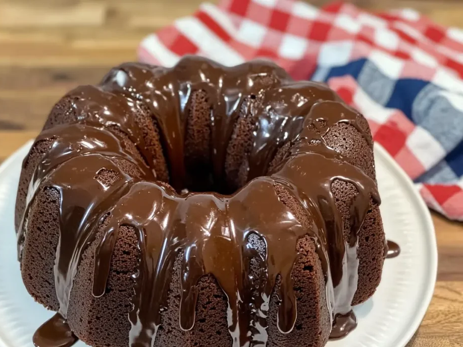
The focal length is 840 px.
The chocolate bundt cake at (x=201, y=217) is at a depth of 0.534 m.
